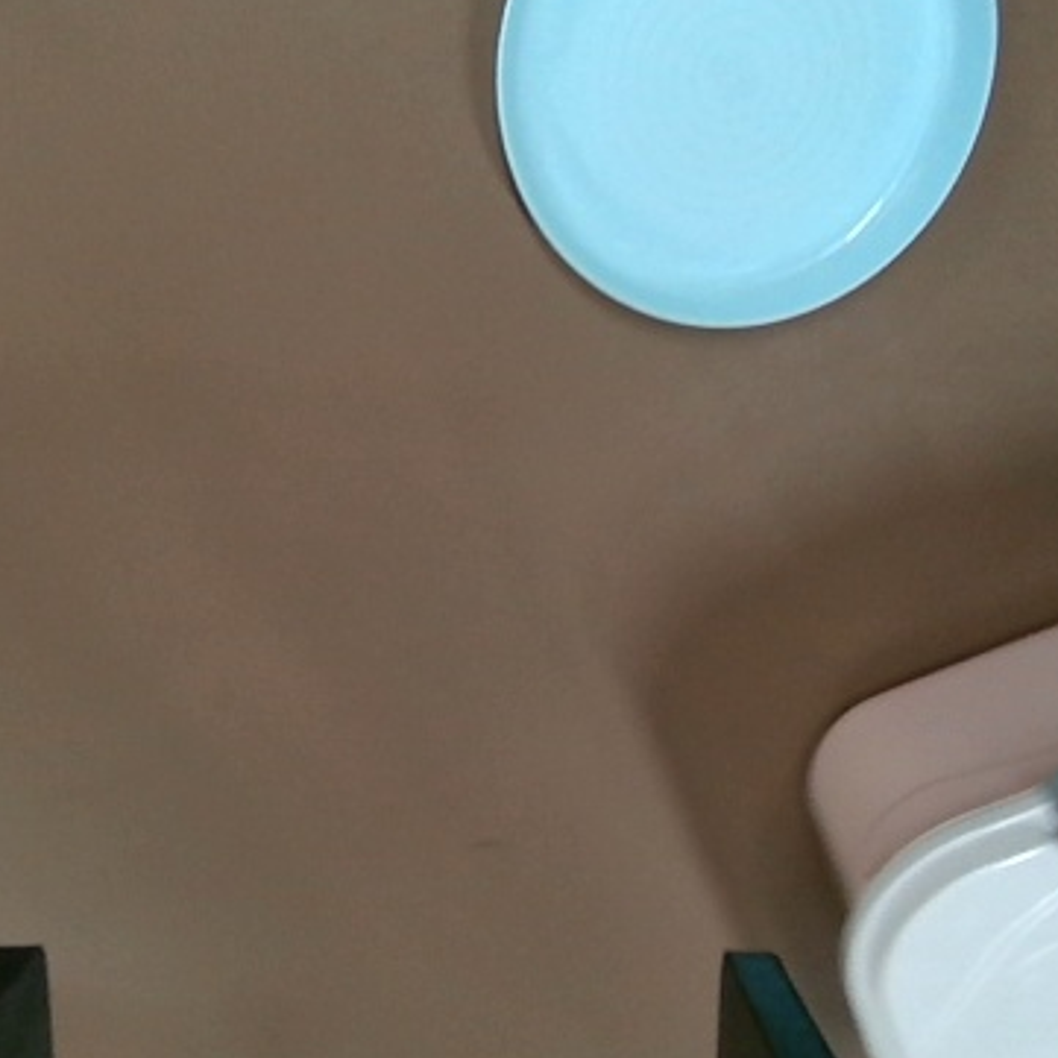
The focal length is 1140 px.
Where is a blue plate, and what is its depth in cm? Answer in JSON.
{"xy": [748, 51], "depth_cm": 42.8}
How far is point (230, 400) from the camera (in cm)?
48.3
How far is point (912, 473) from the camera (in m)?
0.502
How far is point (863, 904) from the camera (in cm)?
41.8
